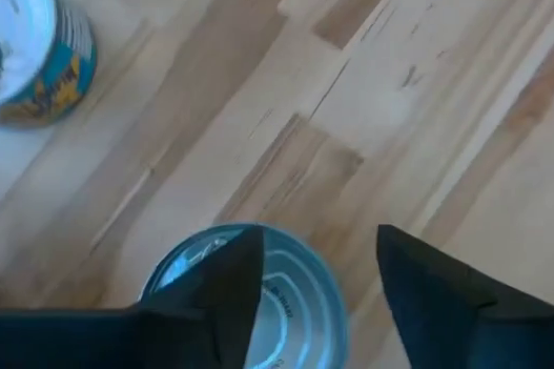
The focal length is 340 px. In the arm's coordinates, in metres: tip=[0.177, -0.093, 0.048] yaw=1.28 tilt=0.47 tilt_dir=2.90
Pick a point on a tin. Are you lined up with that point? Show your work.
Tin: at (25, 52)
Going straight down, the gripper lands at: (317, 236)
Error right in the image ≈ -0.134 m
Error up in the image ≈ 0.085 m
Image right, in the arm's axes = (cos(yaw), sin(yaw)) = (cos(1.28), sin(1.28)) = (0.287, 0.958)
Image up, in the arm's axes = (-sin(yaw), cos(yaw)) = (-0.958, 0.287)
Move = error right × image right + error up × image up = -0.134 × (0.287, 0.958) + 0.085 × (-0.958, 0.287) = (-0.120, -0.104) m
Target = tip + move = (0.177, -0.093) + (-0.120, -0.104) = (0.057, -0.197) m
Length of the move = √((-0.120)² + (-0.104)²) = 0.159 m
Lined up (within 0.02 m)? 0.159 ≥ 0.02, so no
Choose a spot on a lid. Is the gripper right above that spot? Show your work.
Lid: at (299, 335)
Going straight down, the gripper lands at: (317, 236)
Error right in the image ≈ -0.008 m
Error up in the image ≈ -0.038 m
Image right, in the arm's axes = (cos(yaw), sin(yaw)) = (cos(1.28), sin(1.28)) = (0.287, 0.958)
Image up, in the arm's axes = (-sin(yaw), cos(yaw)) = (-0.958, 0.287)
Move = error right × image right + error up × image up = -0.008 × (0.287, 0.958) + (-0.038) × (-0.958, 0.287) = (0.034, -0.019) m
Target = tip + move = (0.177, -0.093) + (0.034, -0.019) = (0.211, -0.112) m
Length of the move = √(0.034² + (-0.019)²) = 0.039 m
Lined up (within 0.02 m)? 0.039 ≥ 0.02, so no
